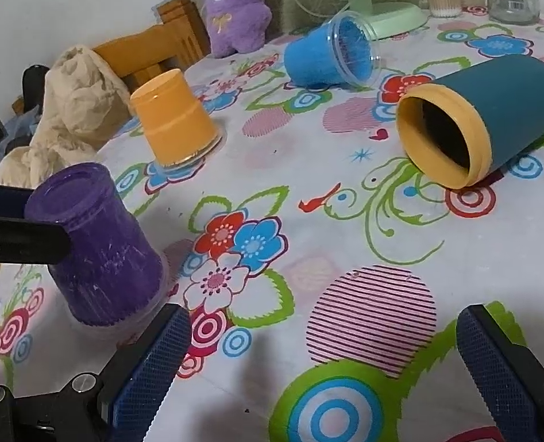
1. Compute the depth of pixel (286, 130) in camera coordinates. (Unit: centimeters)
30.1 centimetres.
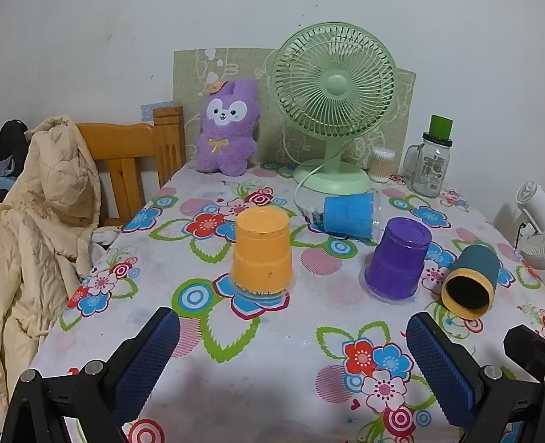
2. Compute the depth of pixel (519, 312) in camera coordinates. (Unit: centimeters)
24.0 centimetres.
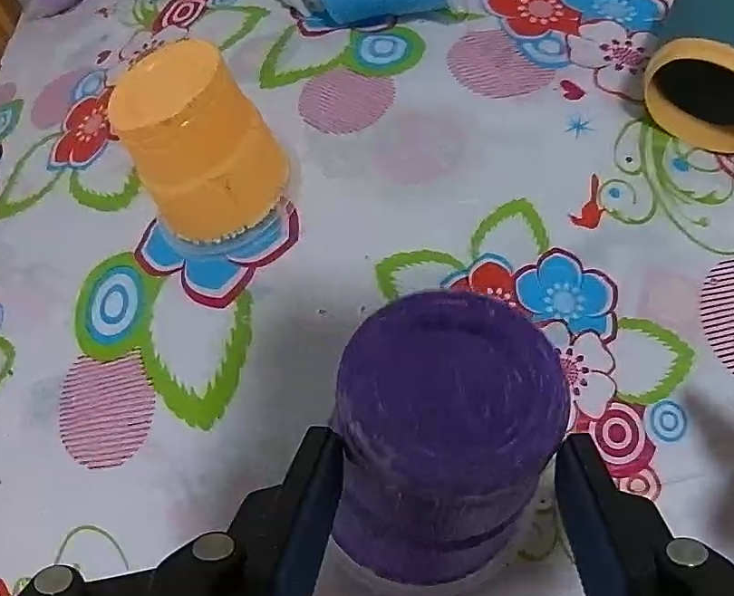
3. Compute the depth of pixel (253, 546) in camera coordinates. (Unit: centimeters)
8.3 centimetres.
